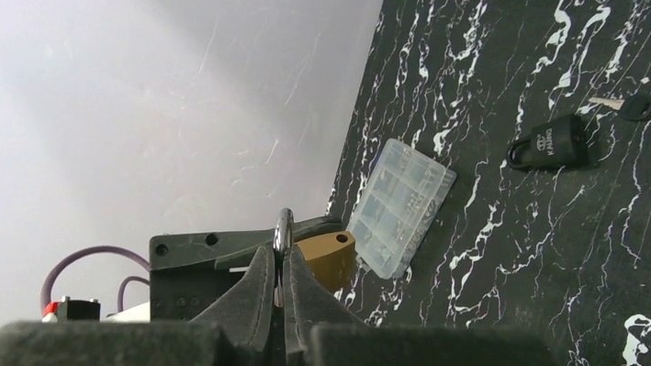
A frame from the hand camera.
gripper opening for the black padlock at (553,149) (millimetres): 52
